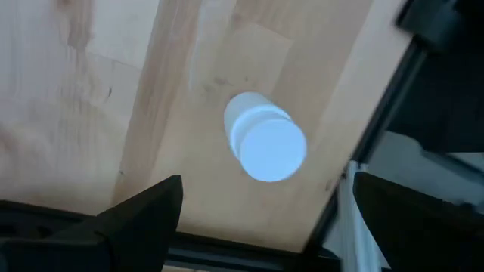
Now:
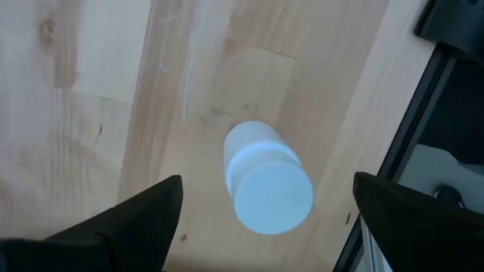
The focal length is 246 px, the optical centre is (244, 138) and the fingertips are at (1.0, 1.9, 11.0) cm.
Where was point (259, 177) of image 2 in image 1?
[262, 131]
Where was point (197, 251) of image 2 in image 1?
[193, 213]
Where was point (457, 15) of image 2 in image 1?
[431, 12]
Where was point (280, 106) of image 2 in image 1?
[276, 80]
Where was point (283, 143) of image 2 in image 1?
[280, 108]
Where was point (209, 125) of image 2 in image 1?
[212, 94]
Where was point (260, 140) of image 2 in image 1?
[261, 104]
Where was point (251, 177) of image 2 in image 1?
[255, 131]
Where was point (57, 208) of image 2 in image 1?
[63, 163]
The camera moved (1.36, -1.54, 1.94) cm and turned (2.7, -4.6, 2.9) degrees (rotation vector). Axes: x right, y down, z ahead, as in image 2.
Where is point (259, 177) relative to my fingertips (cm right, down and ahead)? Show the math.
Match in image 1: (262, 131)
Lens distortion: small
Corrected for the turn = (262, 131) rotated by (-2.7, 4.6, -2.9) degrees = (282, 141)
Shift in y = 141 - 177 = -36 px
Pixels from centre = 141 - 138 = 3 px
Depth = (focal length × move down - pixels from centre × move ahead) / shift = (246 × (-1.54) - 3 × 1.94) / (-36) = (-378.84 - 5.82) / (-36) = -384.66 / (-36) = 10.7 cm
Right of the camera = (x - centre x) × depth / focal length = (259 - 244) × 10.7 / 246 = 0.7 cm
Down from the camera = (y - centre y) × depth / focal length = (177 - 138) × 10.7 / 246 = 1.7 cm
Offset = (right, down, depth) - fingertips = (0.7, 1.7, 10.7) - (1.0, 1.9, 11.0) = (-0.3, -0.2, -0.3) cm
If I closed now, would that point be between the fingertips? yes
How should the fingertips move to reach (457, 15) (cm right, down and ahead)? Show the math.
Match in image 1: (431, 12)
Lens distortion: small
Corrected for the turn = (431, 12) rotated by (-2.7, 4.6, -2.9) degrees = (452, 8)
Shift in y = 8 - 15 = -7 px, too small to triangulate
Depth by eye ≈ 16.3 cm
Right of the camera ≈ 14.4 cm
Down from the camera ≈ -8.3 cm
Offset = (right, down, depth) - fingertips = (14.4, -8.3, 16.3) - (1.0, 1.9, 11.0) = (13.4, -10.2, 5.3) cm
If I closed now, would that point be between the fingertips? no
